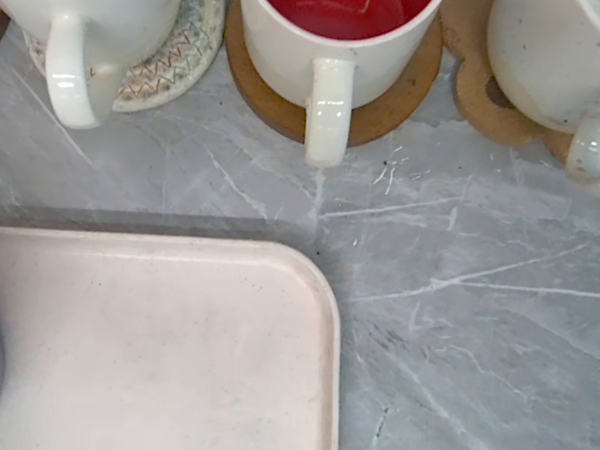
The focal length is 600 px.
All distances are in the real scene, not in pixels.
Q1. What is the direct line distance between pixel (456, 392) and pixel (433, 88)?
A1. 13.8 cm

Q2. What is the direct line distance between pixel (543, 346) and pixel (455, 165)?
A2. 8.8 cm

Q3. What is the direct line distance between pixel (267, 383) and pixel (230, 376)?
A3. 1.7 cm

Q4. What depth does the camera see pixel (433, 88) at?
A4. 30.9 cm

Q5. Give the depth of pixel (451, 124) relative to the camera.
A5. 30.7 cm

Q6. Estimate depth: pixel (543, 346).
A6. 29.6 cm

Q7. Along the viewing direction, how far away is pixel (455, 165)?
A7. 30.4 cm

